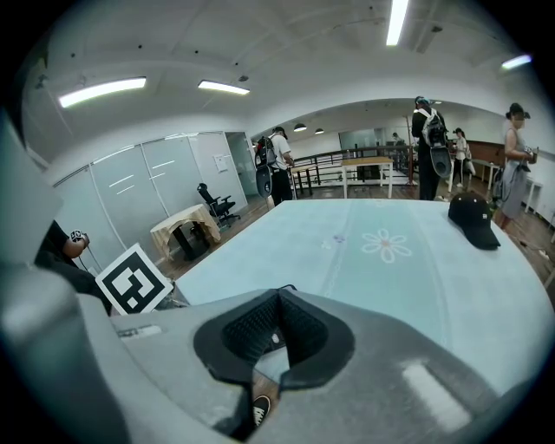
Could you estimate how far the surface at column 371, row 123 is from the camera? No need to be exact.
Depth: 405 centimetres.
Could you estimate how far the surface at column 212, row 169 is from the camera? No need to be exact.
Depth: 309 centimetres.
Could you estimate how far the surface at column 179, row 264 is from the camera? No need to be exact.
Depth: 197 centimetres.
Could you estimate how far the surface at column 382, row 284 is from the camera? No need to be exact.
Depth: 23 centimetres.
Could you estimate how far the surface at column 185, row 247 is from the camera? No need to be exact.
Depth: 205 centimetres.
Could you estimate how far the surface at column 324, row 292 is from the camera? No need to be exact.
Depth: 26 centimetres.
